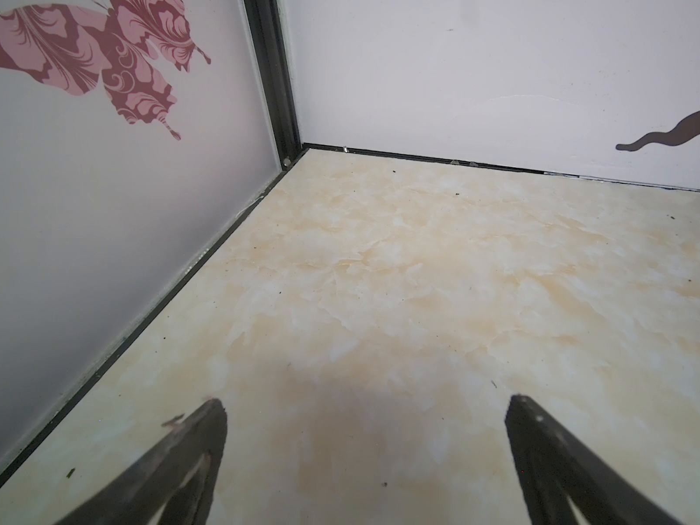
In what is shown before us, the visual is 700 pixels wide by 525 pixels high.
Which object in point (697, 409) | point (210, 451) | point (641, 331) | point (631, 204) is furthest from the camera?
point (631, 204)

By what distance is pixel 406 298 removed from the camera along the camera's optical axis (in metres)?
0.245

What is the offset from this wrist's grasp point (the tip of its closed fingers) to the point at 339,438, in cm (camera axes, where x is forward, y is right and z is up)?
(8.2, -1.0, -5.0)

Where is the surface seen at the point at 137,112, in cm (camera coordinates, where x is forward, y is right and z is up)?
(27.0, -19.1, 12.7)

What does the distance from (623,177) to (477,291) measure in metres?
0.309

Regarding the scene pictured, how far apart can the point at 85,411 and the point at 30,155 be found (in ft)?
0.546

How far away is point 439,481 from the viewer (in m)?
0.160

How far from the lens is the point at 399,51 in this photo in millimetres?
369

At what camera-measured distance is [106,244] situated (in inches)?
10.50

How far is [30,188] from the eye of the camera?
21.6cm

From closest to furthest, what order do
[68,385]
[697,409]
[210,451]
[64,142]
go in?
[210,451], [697,409], [64,142], [68,385]

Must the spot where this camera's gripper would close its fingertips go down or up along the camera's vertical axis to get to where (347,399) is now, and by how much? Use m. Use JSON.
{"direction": "down", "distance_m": 0.035}

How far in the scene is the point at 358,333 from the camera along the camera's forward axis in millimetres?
225

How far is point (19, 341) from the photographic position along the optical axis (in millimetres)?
227

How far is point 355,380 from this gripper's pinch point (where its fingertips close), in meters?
0.108

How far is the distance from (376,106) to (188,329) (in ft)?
1.178

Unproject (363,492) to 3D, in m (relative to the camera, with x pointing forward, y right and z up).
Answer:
(0.160, 0.008, -0.113)

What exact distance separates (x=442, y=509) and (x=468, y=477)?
0.068ft

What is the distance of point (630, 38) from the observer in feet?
0.959

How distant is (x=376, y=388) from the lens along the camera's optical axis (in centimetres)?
19.6

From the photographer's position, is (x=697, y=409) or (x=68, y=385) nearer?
(x=697, y=409)

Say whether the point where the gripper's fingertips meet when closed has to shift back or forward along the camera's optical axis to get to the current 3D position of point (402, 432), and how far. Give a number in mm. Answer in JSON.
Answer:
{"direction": "forward", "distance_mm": 81}

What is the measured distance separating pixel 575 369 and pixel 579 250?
0.413 ft

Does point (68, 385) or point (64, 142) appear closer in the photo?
point (64, 142)

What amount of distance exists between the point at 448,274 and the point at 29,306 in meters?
0.324

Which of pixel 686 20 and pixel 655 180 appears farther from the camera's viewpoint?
pixel 655 180

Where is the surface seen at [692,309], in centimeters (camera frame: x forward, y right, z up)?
(21.6, 26.7, -3.5)
